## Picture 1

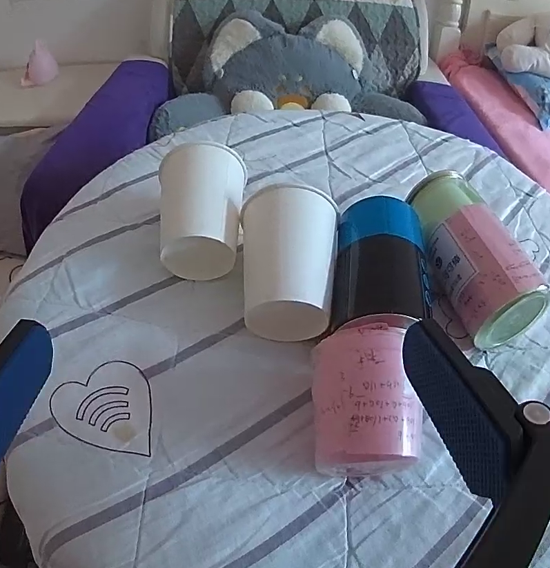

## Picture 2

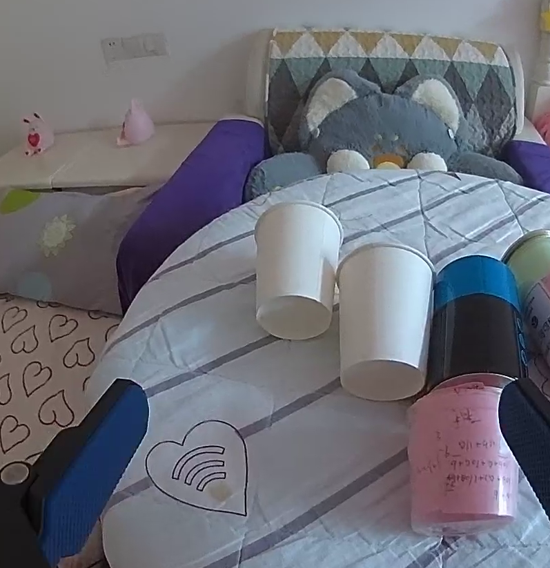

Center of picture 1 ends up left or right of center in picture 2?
right
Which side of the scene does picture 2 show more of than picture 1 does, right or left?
left
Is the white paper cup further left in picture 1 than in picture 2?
yes
